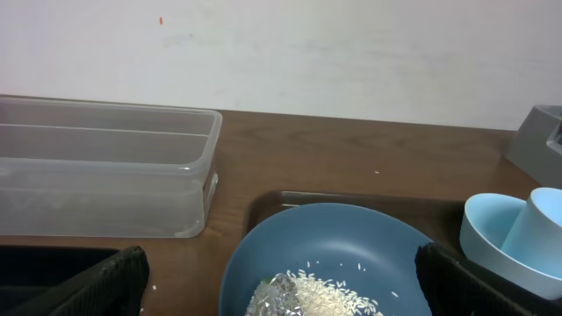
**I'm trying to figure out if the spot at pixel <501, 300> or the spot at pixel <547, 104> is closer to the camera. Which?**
spot at pixel <501, 300>

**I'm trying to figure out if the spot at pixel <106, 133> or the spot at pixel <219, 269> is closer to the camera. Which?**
spot at pixel <219, 269>

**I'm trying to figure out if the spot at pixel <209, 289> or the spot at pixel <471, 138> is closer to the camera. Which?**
spot at pixel <209, 289>

